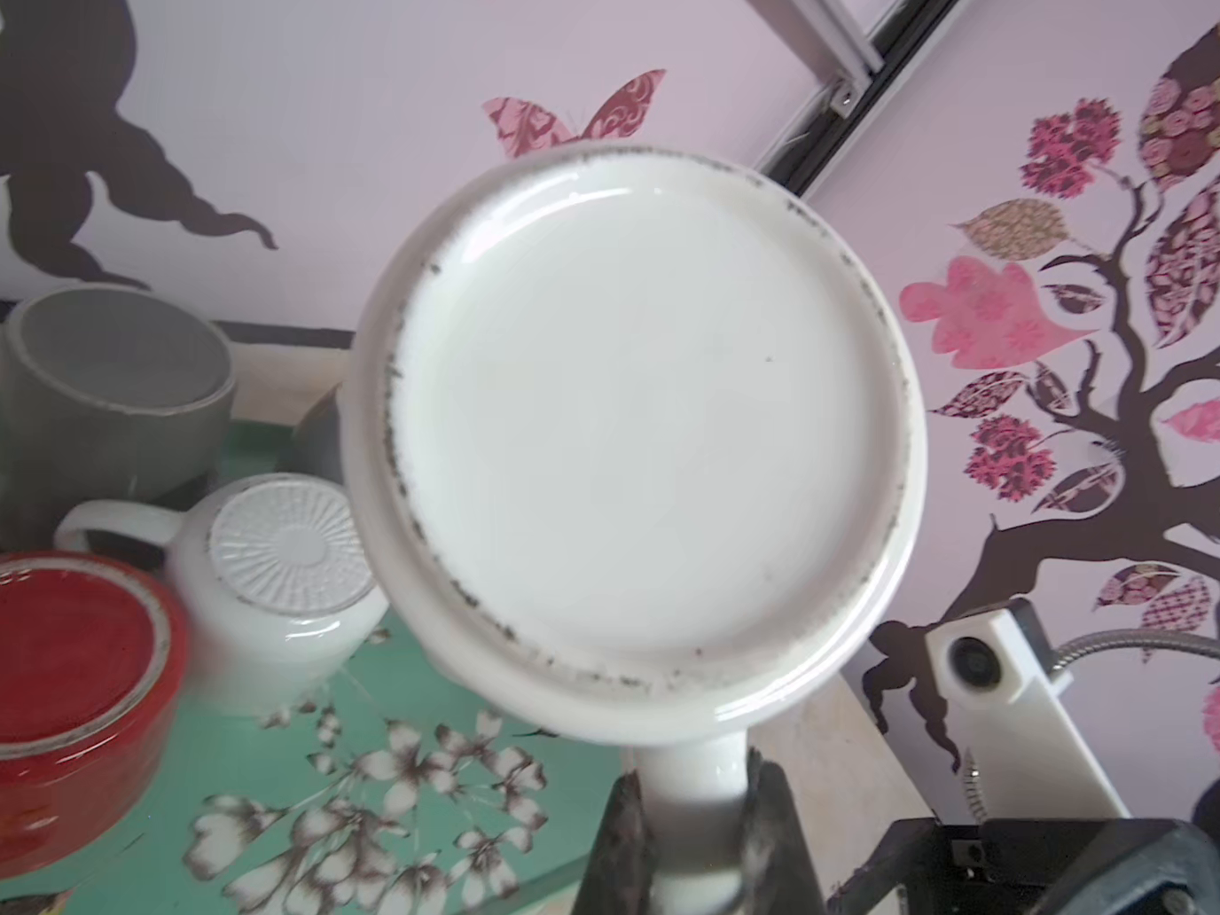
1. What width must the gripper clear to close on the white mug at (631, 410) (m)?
0.074 metres
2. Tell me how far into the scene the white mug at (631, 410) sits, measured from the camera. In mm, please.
77 millimetres
